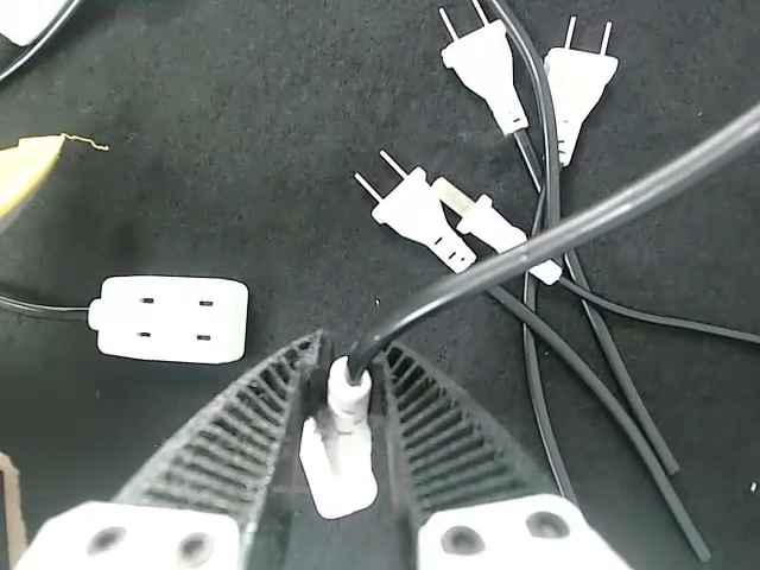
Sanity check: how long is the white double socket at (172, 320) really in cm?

About 5.5 cm.

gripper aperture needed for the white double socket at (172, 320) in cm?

About 2.9 cm.

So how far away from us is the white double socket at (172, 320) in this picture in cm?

About 18.6 cm.

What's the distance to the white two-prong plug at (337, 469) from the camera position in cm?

About 13.1 cm.

